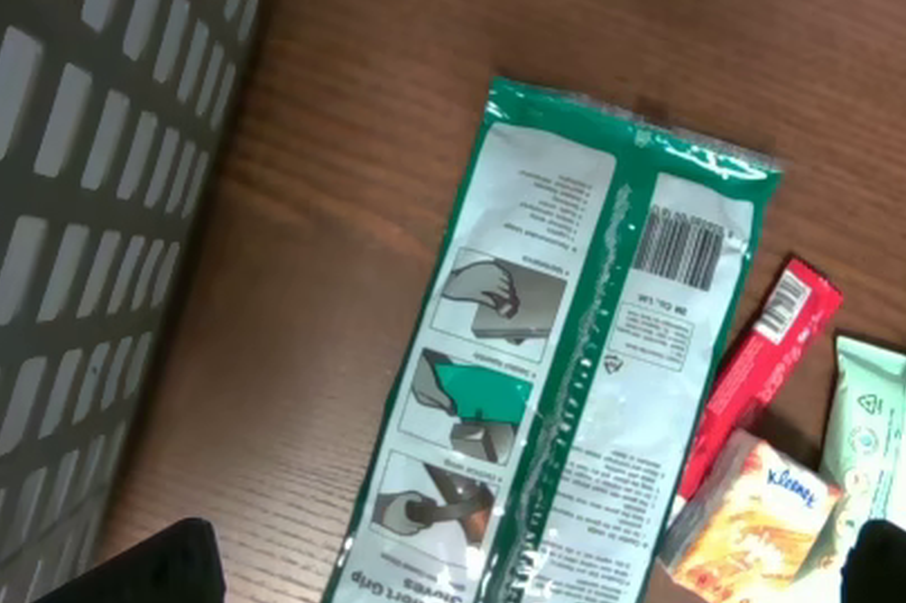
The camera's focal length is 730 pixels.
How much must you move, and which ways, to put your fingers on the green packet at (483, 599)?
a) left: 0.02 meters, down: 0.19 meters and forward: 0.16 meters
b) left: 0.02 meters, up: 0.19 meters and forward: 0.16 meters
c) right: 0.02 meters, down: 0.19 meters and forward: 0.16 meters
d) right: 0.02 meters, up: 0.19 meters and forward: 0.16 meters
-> a
